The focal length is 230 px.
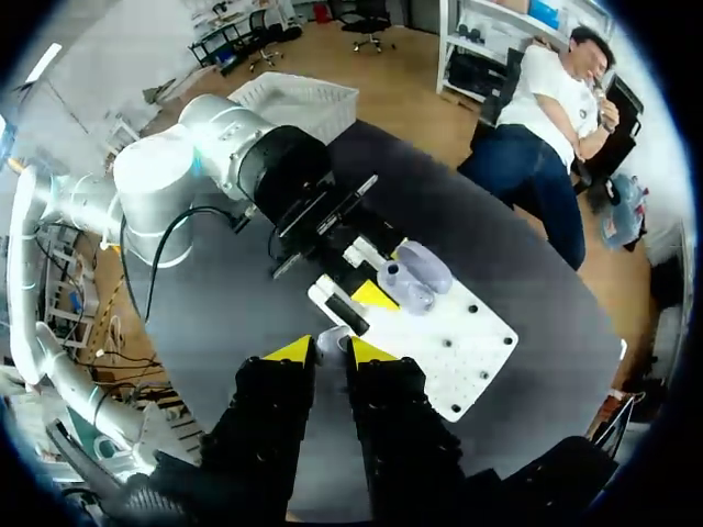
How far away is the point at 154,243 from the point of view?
0.224 metres

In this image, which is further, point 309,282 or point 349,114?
point 349,114

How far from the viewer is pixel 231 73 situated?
7.524 ft

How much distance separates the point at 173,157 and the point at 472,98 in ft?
6.841

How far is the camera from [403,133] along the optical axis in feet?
4.432

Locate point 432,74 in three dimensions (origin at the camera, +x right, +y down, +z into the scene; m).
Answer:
(0.882, -1.717, 1.561)

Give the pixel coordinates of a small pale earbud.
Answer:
[331,345]

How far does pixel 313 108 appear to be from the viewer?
1.606ft

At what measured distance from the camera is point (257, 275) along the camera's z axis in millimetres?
366

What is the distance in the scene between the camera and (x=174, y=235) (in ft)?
0.768

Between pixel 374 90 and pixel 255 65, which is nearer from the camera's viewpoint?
pixel 374 90

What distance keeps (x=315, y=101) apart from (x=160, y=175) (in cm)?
43.6

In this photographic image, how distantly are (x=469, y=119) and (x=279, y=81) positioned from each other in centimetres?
152.1

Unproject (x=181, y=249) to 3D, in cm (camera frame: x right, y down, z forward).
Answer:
(-21.0, -0.8, 26.2)

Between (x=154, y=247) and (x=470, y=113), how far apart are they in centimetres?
199.9

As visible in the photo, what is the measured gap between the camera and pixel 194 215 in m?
0.435

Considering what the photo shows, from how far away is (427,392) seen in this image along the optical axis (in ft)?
0.859

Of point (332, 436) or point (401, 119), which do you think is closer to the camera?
point (332, 436)
